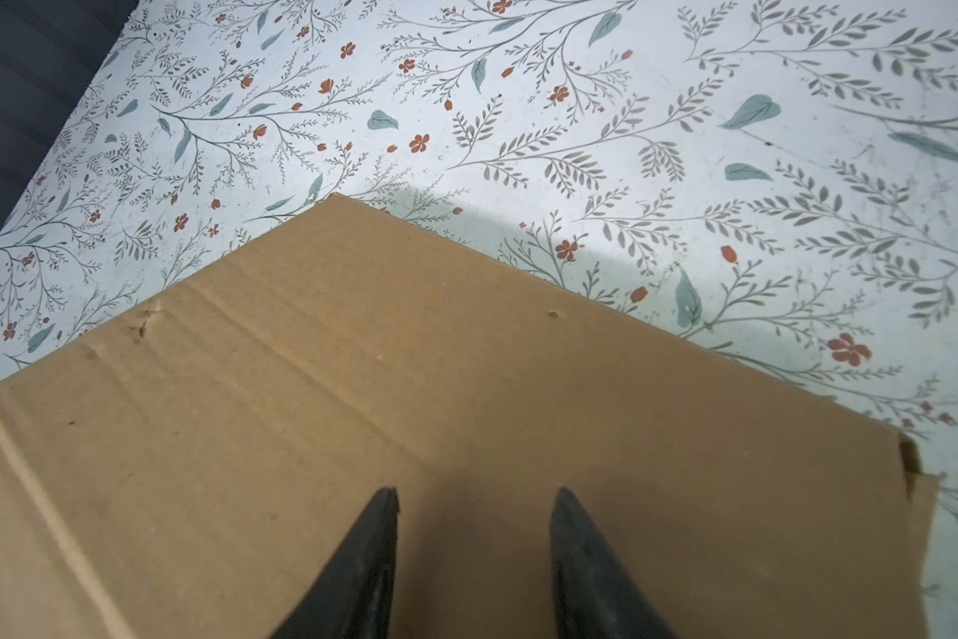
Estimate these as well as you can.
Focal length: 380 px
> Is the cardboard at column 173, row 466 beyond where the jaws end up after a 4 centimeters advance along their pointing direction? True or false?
false
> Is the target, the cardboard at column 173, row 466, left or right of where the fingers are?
I'm going with left.
